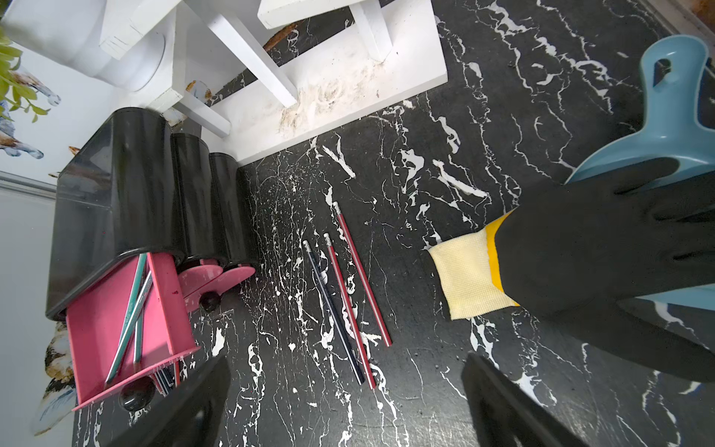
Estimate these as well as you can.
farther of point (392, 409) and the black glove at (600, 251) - Point (392, 409).
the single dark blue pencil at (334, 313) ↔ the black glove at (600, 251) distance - 272 millimeters.
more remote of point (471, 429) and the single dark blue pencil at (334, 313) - The single dark blue pencil at (334, 313).
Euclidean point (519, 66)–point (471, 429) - 372 millimeters.
